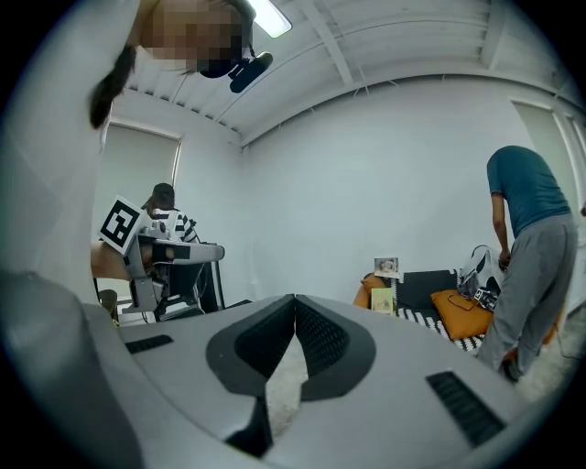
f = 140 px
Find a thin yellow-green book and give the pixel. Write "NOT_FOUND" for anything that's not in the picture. <382, 299>
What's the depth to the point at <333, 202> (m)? Approximately 1.43 m.
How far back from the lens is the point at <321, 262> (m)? 1.50 m, roughly.
